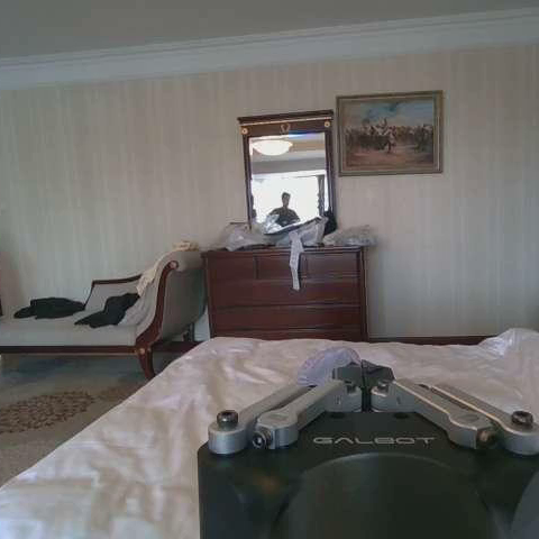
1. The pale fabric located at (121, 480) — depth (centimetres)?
Somewhere near 80.0 cm.
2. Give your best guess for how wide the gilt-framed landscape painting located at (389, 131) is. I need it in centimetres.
Somewhere near 79.7 cm.
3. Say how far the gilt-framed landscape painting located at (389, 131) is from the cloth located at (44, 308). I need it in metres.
Somewhere around 3.177 m.
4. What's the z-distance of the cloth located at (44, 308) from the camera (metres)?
The camera is 3.645 m from the cloth located at (44, 308).
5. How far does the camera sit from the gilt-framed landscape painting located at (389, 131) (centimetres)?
340.9 cm or so.
